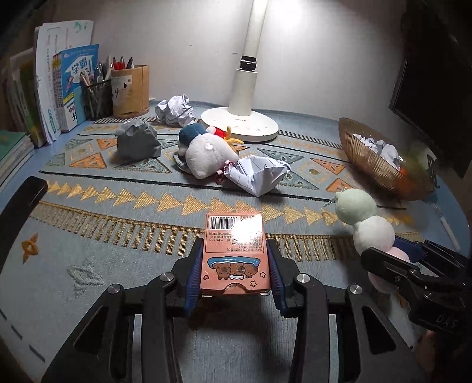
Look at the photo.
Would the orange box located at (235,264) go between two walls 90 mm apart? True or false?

true

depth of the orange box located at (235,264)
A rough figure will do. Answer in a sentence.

The depth is 99 mm.

